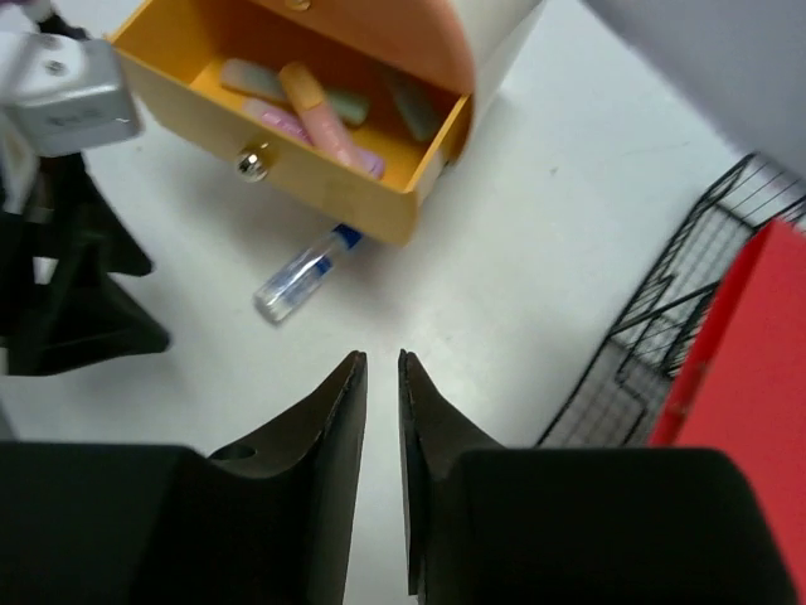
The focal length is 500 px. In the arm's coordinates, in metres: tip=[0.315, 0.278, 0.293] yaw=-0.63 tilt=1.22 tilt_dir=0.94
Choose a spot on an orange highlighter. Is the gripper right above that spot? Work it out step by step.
Orange highlighter: at (304, 88)
Going straight down, the gripper lands at: (387, 438)
Gap right in the image ≈ -0.063 m
Gap up in the image ≈ 0.226 m
Image right, in the arm's axes = (cos(yaw), sin(yaw)) = (cos(-0.63), sin(-0.63)) = (0.808, -0.589)
Image up, in the arm's axes = (-sin(yaw), cos(yaw)) = (0.589, 0.808)
Move = gap right × image right + gap up × image up = -0.063 × (0.808, -0.589) + 0.226 × (0.589, 0.808) = (0.082, 0.220) m
Goal = tip + move = (0.315, 0.278) + (0.082, 0.220) = (0.397, 0.498) m
Distance to move = √(0.082² + 0.220²) = 0.235 m
Lined up (within 0.02 m)? 0.235 ≥ 0.02, so no
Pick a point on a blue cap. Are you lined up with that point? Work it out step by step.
Blue cap: at (348, 238)
Going straight down, the gripper lands at: (387, 438)
Gap right in the image ≈ -0.039 m
Gap up in the image ≈ 0.169 m
Image right, in the arm's axes = (cos(yaw), sin(yaw)) = (cos(-0.63), sin(-0.63)) = (0.808, -0.589)
Image up, in the arm's axes = (-sin(yaw), cos(yaw)) = (0.589, 0.808)
Move = gap right × image right + gap up × image up = -0.039 × (0.808, -0.589) + 0.169 × (0.589, 0.808) = (0.068, 0.160) m
Goal = tip + move = (0.315, 0.278) + (0.068, 0.160) = (0.383, 0.438) m
Distance to move = √(0.068² + 0.160²) = 0.174 m
Lined up (within 0.02 m)? 0.174 ≥ 0.02, so no
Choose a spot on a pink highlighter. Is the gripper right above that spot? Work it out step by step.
Pink highlighter: at (370, 160)
Going straight down, the gripper lands at: (387, 438)
Gap right in the image ≈ -0.015 m
Gap up in the image ≈ 0.182 m
Image right, in the arm's axes = (cos(yaw), sin(yaw)) = (cos(-0.63), sin(-0.63)) = (0.808, -0.589)
Image up, in the arm's axes = (-sin(yaw), cos(yaw)) = (0.589, 0.808)
Move = gap right × image right + gap up × image up = -0.015 × (0.808, -0.589) + 0.182 × (0.589, 0.808) = (0.095, 0.156) m
Goal = tip + move = (0.315, 0.278) + (0.095, 0.156) = (0.410, 0.434) m
Distance to move = √(0.095² + 0.156²) = 0.183 m
Lined up (within 0.02 m)? 0.183 ≥ 0.02, so no
